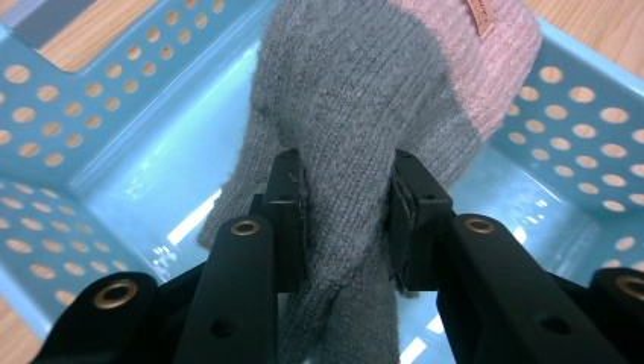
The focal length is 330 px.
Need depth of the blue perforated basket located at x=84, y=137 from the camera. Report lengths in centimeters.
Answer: The depth is 19.6 cm.
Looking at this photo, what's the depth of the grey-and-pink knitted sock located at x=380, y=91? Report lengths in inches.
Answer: It's about 3.7 in away.
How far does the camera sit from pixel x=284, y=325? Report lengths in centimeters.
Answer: Estimated at 9.2 cm.
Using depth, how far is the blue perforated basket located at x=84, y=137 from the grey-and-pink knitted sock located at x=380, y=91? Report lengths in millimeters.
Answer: Estimated: 189 mm.
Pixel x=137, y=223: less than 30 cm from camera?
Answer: yes
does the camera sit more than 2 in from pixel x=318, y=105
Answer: yes
